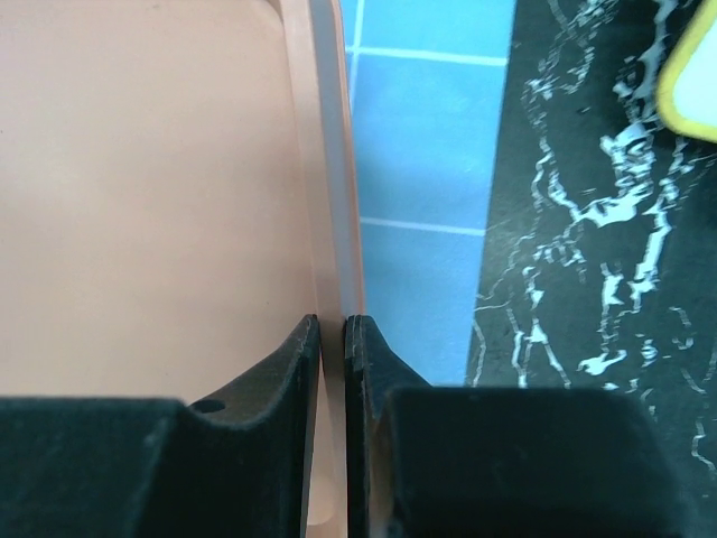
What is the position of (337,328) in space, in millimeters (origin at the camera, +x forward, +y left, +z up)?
(155, 8, -20)

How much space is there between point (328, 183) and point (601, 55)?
0.15m

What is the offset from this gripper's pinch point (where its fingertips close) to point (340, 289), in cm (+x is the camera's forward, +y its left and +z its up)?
(1.0, -0.1, 1.1)

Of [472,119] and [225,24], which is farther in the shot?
[472,119]

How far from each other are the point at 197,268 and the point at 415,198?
11.0 cm

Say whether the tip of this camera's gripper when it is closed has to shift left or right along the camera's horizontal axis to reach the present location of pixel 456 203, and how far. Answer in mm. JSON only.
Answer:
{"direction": "right", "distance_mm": 57}

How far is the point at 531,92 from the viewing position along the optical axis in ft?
0.69

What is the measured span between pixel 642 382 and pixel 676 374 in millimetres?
17

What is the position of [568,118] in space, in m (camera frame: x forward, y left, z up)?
(0.212, -0.101, 0.075)

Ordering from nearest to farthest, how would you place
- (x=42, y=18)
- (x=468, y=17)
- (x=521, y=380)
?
(x=42, y=18) → (x=468, y=17) → (x=521, y=380)

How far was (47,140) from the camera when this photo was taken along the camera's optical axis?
6.40 inches

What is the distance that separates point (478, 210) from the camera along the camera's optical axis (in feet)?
0.72

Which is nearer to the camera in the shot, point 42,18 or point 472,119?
point 42,18

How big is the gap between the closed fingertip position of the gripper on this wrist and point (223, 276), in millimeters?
52

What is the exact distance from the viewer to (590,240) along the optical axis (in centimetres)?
21.7

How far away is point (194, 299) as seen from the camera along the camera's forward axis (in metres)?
0.17

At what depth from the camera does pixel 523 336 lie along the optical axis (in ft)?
0.74

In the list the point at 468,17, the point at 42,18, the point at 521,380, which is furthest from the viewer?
the point at 521,380

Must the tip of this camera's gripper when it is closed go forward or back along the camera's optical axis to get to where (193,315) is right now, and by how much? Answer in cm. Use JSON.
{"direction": "forward", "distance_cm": 2.6}

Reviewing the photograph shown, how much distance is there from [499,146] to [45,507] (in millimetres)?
221

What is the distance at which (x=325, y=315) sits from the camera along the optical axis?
158mm

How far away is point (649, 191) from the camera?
0.21 meters

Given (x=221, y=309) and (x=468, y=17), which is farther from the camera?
(x=468, y=17)

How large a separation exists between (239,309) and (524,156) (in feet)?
0.50

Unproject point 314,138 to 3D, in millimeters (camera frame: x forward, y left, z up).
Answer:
(154, 16, 47)

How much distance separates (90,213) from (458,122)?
16.7 cm

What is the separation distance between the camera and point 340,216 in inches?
6.44
